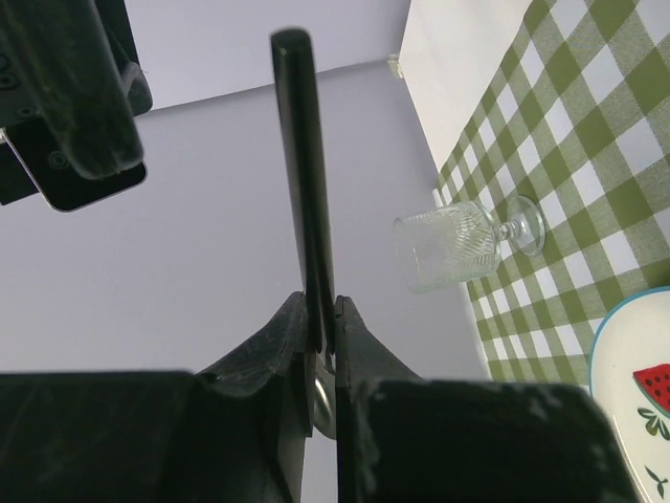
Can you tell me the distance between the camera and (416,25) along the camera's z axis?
19.39 inches

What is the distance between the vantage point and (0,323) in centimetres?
51.9

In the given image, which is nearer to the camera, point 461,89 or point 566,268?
point 566,268

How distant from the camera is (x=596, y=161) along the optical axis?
0.262 meters

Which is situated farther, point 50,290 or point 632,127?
point 50,290

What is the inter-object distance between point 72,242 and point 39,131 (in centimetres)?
45.8

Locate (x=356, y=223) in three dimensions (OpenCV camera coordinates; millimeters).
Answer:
(23, -44, 566)

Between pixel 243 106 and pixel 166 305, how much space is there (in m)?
0.310

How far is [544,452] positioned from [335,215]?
545 mm

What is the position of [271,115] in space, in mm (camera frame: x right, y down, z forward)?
(-101, -208, 609)

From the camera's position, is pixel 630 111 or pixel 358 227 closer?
pixel 630 111

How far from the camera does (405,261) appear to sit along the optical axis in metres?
0.376

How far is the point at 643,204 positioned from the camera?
0.770 ft

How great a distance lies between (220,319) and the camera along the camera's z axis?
0.527 metres

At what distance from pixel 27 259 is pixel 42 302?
65 mm

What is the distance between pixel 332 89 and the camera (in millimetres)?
623

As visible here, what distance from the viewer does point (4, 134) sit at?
0.501ft
